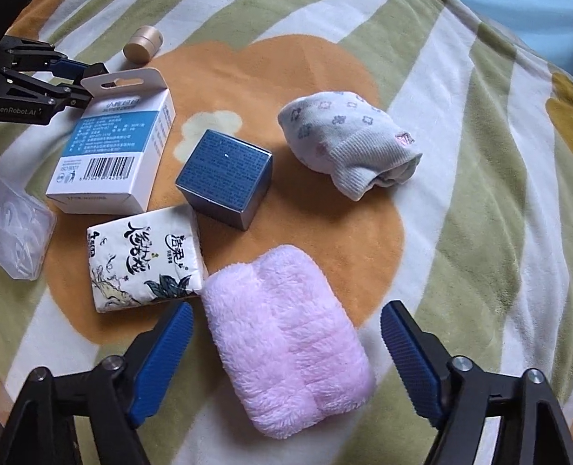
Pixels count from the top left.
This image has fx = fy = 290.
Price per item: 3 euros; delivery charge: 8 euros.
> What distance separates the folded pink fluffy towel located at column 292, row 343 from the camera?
3.8in
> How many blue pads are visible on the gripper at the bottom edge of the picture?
There are two blue pads.
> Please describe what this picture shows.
The picture shows a gripper above a striped cloth on which several small items lie, including boxes, a printed packet and soft fabric articles, with a second black gripper at the upper left.
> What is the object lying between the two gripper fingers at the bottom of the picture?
It is a folded, fluffy pink piece of fabric.
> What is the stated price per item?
The stated price per item is 3 euros.
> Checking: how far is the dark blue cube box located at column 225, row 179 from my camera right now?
5.0in
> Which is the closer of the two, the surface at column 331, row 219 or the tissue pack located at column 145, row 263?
the tissue pack located at column 145, row 263
